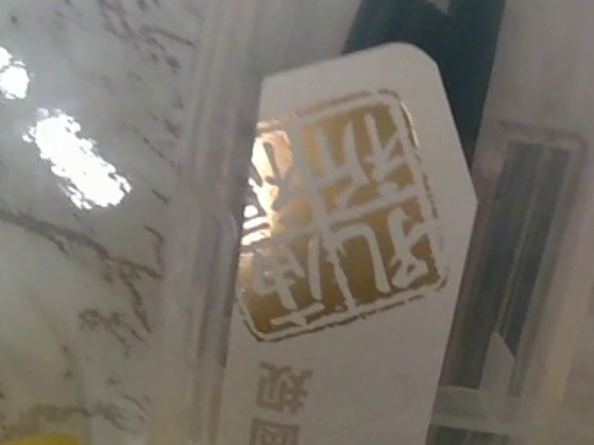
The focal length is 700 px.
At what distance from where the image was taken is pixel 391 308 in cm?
6.8

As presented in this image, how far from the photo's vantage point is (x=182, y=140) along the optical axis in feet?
0.281

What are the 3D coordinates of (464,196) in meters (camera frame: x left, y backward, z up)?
(-0.016, -0.064, 0.002)

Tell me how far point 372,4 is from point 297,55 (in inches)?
0.43

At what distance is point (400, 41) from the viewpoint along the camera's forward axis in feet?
0.236

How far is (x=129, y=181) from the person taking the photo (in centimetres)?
8.8

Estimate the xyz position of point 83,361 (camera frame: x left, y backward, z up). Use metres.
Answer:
(0.028, -0.095, -0.018)

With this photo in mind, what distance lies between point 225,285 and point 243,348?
0.057 ft

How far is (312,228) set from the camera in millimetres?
68

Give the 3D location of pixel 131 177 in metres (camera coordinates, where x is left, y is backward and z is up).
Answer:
(0.020, -0.087, 0.006)

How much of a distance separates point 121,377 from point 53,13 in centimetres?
4.7

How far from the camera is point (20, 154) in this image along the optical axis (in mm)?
88

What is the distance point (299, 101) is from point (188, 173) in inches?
0.96

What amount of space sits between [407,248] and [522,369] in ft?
0.110

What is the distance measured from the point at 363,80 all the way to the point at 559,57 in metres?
0.028

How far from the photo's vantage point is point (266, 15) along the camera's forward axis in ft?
0.263

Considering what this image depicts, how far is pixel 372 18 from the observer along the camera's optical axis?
0.073m

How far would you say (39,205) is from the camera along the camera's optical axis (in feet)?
0.294

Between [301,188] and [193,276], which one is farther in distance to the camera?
[193,276]

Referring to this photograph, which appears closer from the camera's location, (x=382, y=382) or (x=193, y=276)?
(x=382, y=382)

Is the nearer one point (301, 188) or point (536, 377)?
point (301, 188)
